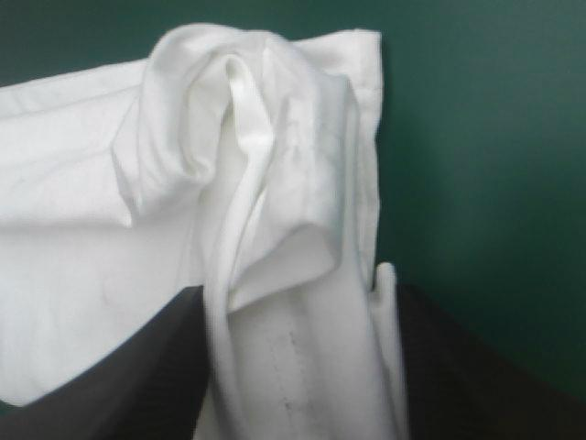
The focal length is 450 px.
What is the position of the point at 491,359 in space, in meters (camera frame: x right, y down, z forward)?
(0.036, 0.029, 0.083)

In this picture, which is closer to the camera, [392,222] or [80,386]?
[80,386]

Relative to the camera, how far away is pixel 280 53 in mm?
107

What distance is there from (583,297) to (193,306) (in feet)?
0.29

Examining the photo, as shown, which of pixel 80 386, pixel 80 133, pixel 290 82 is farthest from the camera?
pixel 80 133

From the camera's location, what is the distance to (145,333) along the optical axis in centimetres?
9.3

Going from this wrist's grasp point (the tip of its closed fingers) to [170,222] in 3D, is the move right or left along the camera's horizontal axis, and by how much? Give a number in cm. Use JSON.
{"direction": "left", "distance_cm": 3.9}

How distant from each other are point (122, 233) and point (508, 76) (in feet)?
0.41

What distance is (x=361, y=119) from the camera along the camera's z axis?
0.12 metres

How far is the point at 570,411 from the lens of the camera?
0.07 metres

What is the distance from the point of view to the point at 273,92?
11.0 cm

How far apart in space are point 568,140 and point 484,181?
0.02m

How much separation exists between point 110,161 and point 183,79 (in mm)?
45

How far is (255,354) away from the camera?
0.390 ft

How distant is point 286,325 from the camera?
0.12 meters

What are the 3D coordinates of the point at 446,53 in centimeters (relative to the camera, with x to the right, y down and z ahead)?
(3.9, -3.7, 11.6)

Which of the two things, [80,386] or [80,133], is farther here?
[80,133]

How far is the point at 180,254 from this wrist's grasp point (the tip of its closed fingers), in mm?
43

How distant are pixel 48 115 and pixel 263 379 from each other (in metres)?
0.12

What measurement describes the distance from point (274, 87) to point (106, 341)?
0.11 meters

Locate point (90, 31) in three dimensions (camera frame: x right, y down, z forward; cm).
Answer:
(-8.1, -6.7, 18.3)

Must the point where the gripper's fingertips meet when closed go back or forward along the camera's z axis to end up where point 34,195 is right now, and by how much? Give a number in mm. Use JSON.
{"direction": "forward", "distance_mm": 28}

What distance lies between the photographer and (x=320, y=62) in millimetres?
128

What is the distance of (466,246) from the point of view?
115 millimetres

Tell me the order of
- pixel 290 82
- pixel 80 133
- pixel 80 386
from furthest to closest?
pixel 80 133
pixel 290 82
pixel 80 386

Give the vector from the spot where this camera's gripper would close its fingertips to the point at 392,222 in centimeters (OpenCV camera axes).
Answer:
(2.6, -2.6, 0.2)
